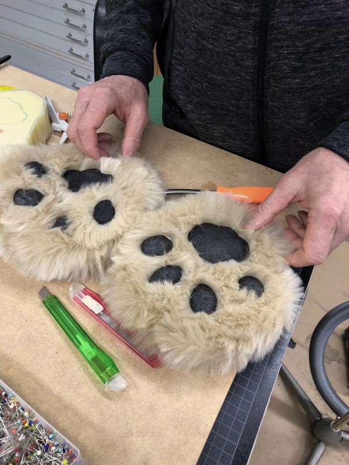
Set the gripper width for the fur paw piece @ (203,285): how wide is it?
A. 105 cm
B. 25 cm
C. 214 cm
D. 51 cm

B.

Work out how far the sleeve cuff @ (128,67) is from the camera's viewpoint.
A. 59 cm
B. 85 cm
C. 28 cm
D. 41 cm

B.

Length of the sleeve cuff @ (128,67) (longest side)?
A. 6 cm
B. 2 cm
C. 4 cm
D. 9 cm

D.

